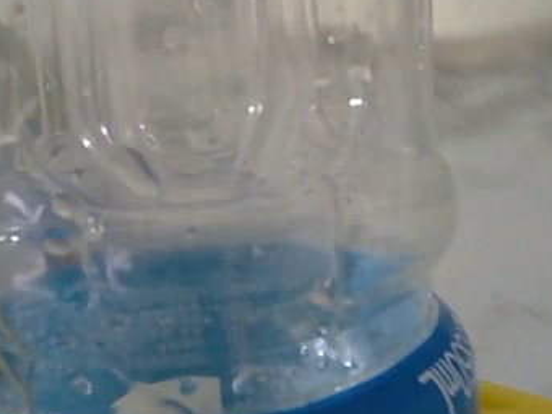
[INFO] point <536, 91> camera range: 32 cm.
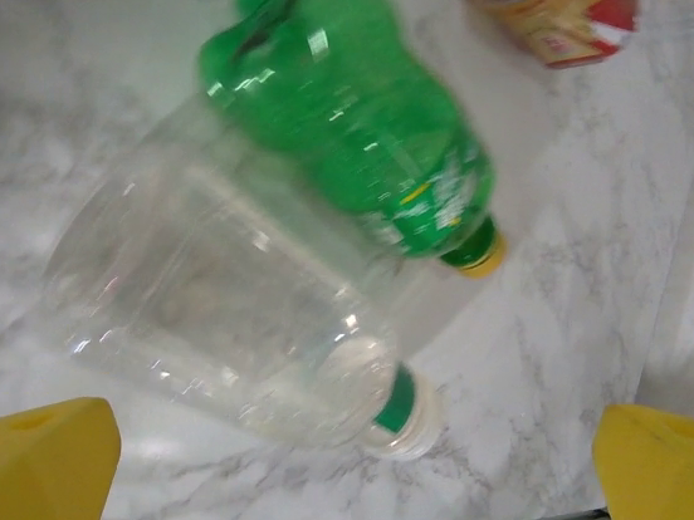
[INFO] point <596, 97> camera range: 39 cm.
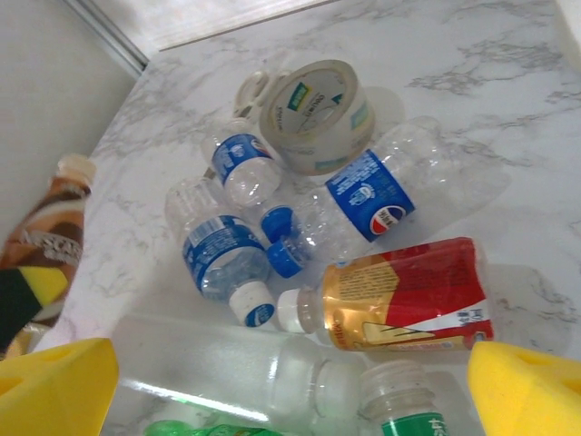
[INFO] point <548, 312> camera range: 21 cm.
